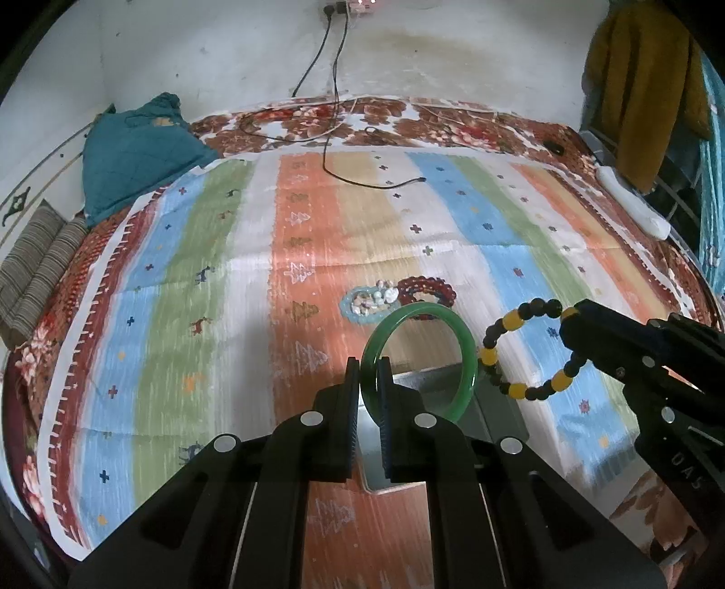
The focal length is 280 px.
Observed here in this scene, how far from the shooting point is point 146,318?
300 mm

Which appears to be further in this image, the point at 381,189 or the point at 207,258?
the point at 381,189

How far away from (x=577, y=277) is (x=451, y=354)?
0.323 meters

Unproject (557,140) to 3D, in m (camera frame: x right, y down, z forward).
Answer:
(0.781, -0.651, 0.807)

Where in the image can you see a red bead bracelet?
(426, 290)

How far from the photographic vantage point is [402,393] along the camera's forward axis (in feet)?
0.303

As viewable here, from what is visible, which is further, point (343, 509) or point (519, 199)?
point (519, 199)

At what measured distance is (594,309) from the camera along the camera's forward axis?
0.335 feet

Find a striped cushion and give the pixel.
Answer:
(40,274)

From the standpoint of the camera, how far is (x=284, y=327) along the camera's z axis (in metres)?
0.310

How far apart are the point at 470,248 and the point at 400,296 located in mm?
148

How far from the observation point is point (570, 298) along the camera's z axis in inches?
14.71

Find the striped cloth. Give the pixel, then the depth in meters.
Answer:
(181, 281), 0.343 meters

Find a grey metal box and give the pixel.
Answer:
(494, 408)

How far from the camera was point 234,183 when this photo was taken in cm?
51.4

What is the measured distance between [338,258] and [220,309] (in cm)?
17.7

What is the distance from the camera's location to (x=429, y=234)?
1.429 feet

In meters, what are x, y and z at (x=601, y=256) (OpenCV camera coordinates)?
(0.533, -0.098, 0.463)

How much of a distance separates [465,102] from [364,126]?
18.95 inches

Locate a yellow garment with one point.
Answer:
(644,91)

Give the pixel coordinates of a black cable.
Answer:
(363, 185)

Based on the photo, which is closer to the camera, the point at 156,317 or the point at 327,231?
the point at 156,317

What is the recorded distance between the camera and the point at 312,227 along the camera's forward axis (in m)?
0.431
